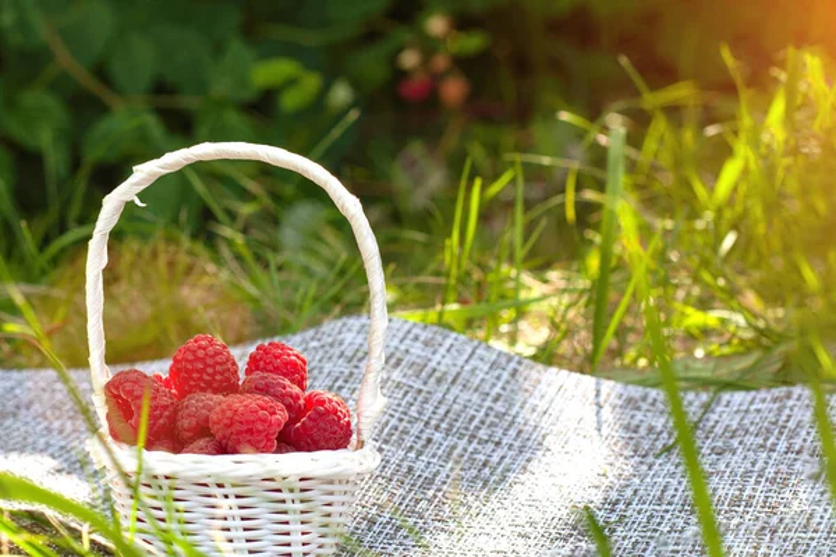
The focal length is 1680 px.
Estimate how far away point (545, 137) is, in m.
1.11
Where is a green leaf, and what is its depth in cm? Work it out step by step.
Location: (124, 137)
Edge pixels: (82, 145), (165, 128)
Size in pixels = √((165 - 82)² + (145 - 128)²) = 85 px
Actual size ≈ 4.9 cm
Depth = focal length × actual size / size in pixels = 1680 × 4.9 / 85 = 96.8 cm
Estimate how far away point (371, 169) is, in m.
1.21
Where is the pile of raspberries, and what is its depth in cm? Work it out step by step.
Location: (227, 404)
Edge pixels: (105, 396), (350, 412)
Size in pixels = √((350 - 105)² + (412 - 396)²) = 246 px
Actual size ≈ 7.4 cm
Depth = focal length × actual size / size in pixels = 1680 × 7.4 / 246 = 50.5 cm
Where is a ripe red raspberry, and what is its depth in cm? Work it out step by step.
Location: (247, 424)
Edge pixels: (209, 425), (286, 421)
Size in pixels = √((286 - 209)² + (425 - 421)²) = 77 px
Actual size ≈ 2.2 cm
Depth = focal length × actual size / size in pixels = 1680 × 2.2 / 77 = 48.0 cm
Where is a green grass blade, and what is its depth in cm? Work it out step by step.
Location: (680, 425)
Edge pixels: (641, 277), (716, 556)
Size in pixels = √((716 - 641)² + (556 - 277)²) = 289 px
Actual size ≈ 7.1 cm
Depth = focal length × actual size / size in pixels = 1680 × 7.1 / 289 = 41.3 cm
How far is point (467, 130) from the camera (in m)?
1.21
